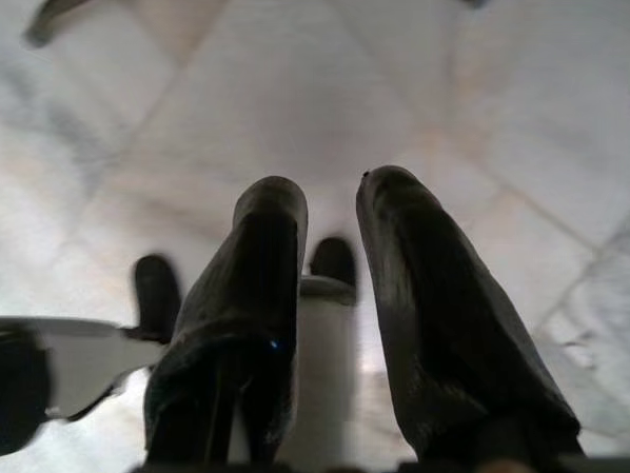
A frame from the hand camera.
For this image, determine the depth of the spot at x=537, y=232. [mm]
604
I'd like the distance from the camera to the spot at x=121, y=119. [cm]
62.7
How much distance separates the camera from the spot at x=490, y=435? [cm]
7.9
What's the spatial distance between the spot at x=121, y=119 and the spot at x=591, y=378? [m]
0.793
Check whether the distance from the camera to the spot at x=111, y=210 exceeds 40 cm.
yes
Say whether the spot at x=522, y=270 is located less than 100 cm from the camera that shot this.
yes
